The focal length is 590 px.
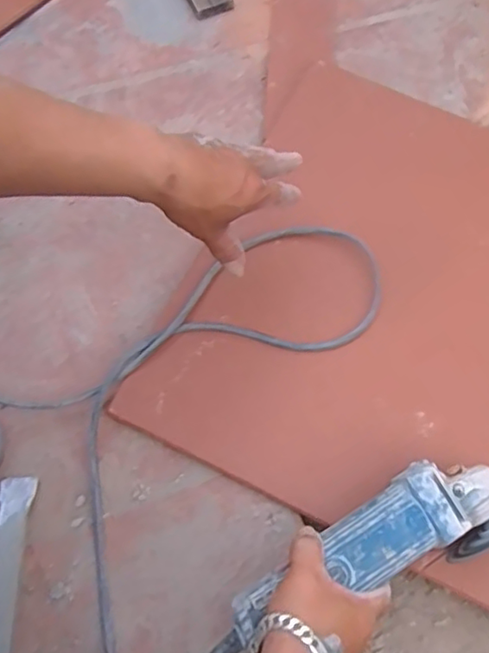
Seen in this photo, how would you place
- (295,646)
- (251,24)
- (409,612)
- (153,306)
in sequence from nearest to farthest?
(295,646), (409,612), (153,306), (251,24)

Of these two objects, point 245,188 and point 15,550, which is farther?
point 15,550

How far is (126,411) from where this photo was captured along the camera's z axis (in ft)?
1.982

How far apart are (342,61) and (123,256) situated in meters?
0.389

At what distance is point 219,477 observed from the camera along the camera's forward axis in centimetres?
59.7

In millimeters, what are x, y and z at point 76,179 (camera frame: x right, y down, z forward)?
(-105, -93, 374)

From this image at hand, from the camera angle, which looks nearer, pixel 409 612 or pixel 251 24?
pixel 409 612

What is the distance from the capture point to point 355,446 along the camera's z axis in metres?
0.587

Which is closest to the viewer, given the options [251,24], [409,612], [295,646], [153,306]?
[295,646]

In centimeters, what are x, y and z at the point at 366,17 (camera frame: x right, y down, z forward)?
(17.1, -43.2, 78.2)

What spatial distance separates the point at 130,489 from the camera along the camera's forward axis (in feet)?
1.966

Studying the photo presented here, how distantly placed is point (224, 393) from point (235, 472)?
77 millimetres

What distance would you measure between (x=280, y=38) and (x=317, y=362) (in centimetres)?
46.2

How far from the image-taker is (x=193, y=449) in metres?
0.599

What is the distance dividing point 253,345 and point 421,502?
22.3cm

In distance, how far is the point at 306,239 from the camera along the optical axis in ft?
2.075

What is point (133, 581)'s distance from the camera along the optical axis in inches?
22.55

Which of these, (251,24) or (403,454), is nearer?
(403,454)

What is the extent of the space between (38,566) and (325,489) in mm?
276

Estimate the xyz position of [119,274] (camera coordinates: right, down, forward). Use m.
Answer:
(-0.138, -0.060, 0.672)

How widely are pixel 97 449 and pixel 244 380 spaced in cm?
15.9

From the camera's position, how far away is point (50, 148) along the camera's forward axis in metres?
0.348

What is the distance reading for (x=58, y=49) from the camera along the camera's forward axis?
0.793 m
